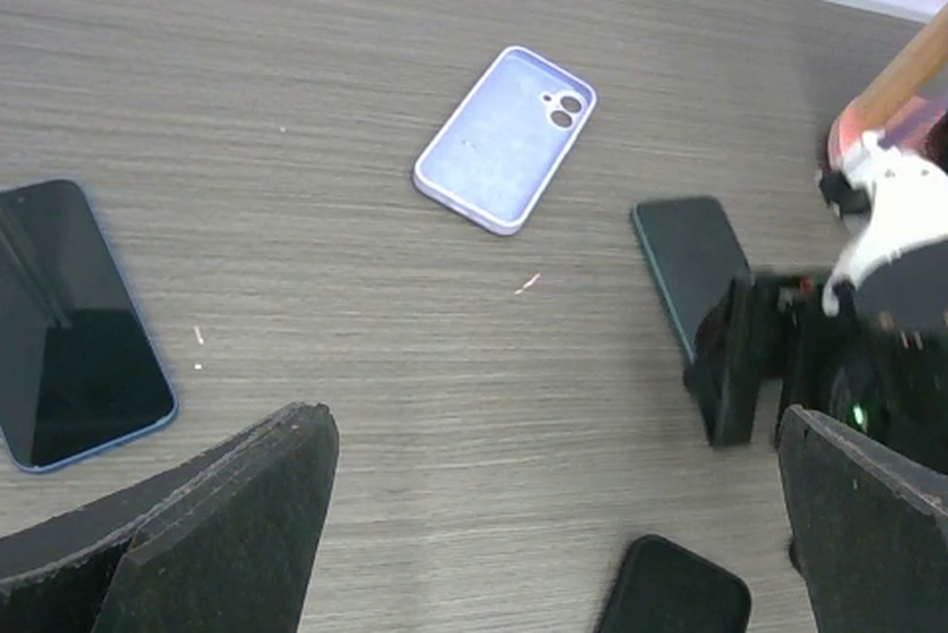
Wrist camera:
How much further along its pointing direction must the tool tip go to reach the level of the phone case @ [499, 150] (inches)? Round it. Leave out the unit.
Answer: 13
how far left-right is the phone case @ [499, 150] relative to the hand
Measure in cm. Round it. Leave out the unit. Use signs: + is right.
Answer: -4
